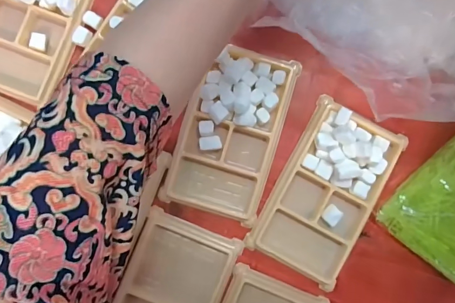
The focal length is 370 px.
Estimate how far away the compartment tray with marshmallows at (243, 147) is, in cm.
28.8
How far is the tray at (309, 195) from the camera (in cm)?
28.6
